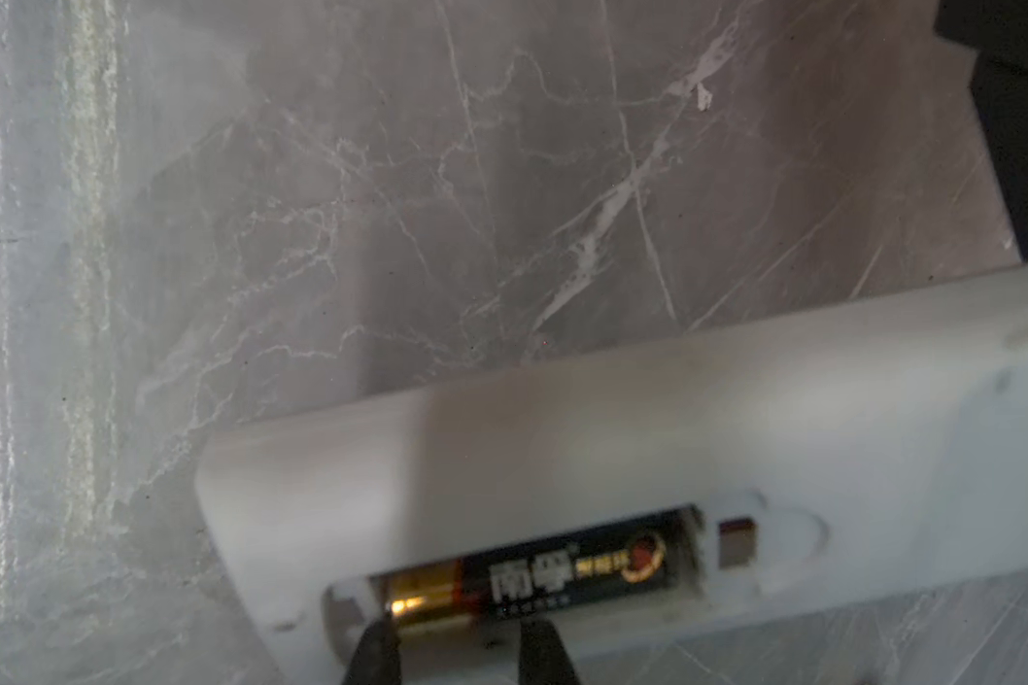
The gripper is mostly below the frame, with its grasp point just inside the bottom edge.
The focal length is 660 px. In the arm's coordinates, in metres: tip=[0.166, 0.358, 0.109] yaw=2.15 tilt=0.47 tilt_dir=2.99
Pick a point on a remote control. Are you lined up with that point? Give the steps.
Remote control: at (674, 425)
Spot straight below the gripper: (464, 651)
Offset right in the picture ≈ 0.022 m
Offset up in the picture ≈ 0.035 m
Picture right, in the arm's axes = (cos(yaw), sin(yaw)) = (cos(2.15), sin(2.15)) = (-0.547, 0.837)
Picture up, in the arm's axes = (-sin(yaw), cos(yaw)) = (-0.837, -0.547)
Move = offset right × picture right + offset up × picture up = 0.022 × (-0.547, 0.837) + 0.035 × (-0.837, -0.547) = (-0.041, -0.001) m
Goal = tip + move = (0.166, 0.358) + (-0.041, -0.001) = (0.125, 0.357) m
Length of the move = √((-0.041)² + (-0.001)²) = 0.041 m
Lined up (within 0.02 m)? 0.041 ≥ 0.02, so no
